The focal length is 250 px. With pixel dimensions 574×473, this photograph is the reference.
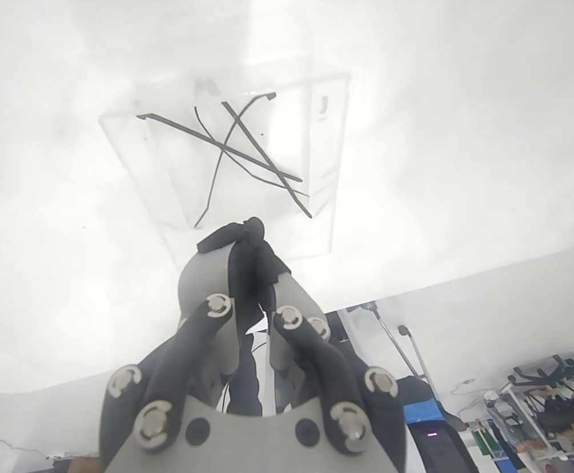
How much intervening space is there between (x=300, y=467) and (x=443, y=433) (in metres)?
1.935

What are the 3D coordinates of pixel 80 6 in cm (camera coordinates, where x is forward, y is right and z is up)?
(9.7, -8.3, 9.2)

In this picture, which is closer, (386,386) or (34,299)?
(386,386)

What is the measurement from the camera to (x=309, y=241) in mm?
209

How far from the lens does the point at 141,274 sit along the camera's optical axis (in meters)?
0.195

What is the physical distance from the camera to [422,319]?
187.2cm

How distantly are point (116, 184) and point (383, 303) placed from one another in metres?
1.690

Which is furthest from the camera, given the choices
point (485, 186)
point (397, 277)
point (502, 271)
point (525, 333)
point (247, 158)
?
point (525, 333)

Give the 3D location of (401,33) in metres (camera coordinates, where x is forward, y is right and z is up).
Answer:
(0.132, 0.051, 0.094)

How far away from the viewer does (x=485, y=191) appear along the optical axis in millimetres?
212

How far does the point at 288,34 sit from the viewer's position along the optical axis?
121mm

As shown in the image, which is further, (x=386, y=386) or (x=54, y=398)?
(x=54, y=398)

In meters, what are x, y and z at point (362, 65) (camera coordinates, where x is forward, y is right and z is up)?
(0.137, 0.036, 0.084)

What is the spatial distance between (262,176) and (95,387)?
258.1 centimetres

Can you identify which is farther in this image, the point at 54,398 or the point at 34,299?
the point at 54,398

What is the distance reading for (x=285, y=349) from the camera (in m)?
0.083

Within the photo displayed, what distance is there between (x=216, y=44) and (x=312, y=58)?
1.78 inches

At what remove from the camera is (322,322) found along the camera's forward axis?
92 mm

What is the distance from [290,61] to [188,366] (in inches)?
5.42

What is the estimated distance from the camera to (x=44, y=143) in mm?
122

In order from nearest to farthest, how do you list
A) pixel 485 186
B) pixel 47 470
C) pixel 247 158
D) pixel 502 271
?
pixel 247 158, pixel 485 186, pixel 502 271, pixel 47 470

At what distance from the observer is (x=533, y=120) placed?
7.08 inches

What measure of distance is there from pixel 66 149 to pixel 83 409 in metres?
3.117
